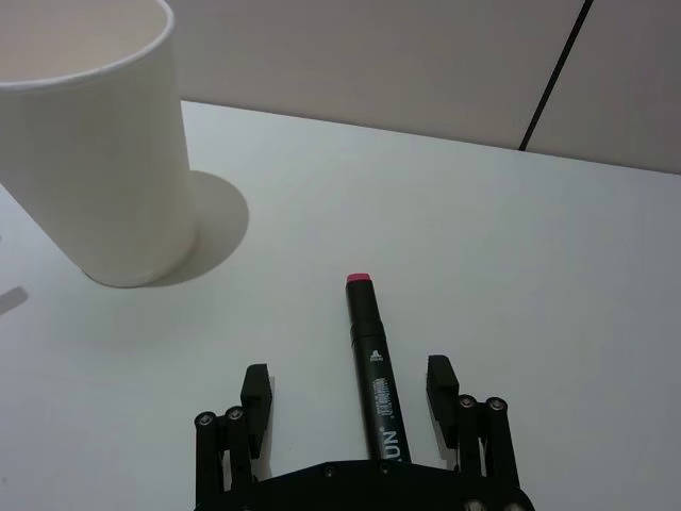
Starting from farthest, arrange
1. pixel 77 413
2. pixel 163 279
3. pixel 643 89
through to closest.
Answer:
pixel 643 89 → pixel 163 279 → pixel 77 413

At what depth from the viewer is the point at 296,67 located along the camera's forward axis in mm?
298

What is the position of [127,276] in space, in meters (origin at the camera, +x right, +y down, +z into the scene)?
(-0.106, 0.010, 0.210)

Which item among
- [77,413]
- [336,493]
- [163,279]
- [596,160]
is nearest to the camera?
[336,493]

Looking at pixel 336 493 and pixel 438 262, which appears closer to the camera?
pixel 336 493

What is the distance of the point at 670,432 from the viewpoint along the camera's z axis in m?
0.186

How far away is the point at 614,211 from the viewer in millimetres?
270

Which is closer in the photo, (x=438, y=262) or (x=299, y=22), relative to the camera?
(x=438, y=262)

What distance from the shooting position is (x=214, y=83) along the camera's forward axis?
32.0cm

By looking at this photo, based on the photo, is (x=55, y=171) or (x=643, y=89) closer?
(x=55, y=171)

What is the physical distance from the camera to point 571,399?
0.633ft

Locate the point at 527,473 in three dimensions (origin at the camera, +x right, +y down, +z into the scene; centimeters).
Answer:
(7.9, 9.1, 17.3)

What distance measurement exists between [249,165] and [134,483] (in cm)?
19.4

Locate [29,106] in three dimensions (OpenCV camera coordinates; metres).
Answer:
(-0.096, -0.047, 0.130)

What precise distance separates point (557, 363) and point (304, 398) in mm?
124

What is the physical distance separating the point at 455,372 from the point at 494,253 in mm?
80

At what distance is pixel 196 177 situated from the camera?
27.3 centimetres

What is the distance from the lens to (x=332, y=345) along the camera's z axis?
20.4cm

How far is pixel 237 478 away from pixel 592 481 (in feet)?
0.479

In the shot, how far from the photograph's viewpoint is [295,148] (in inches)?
11.71

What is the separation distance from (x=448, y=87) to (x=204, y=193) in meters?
0.180

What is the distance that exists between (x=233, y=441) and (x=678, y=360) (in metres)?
0.217

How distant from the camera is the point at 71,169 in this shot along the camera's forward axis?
152mm
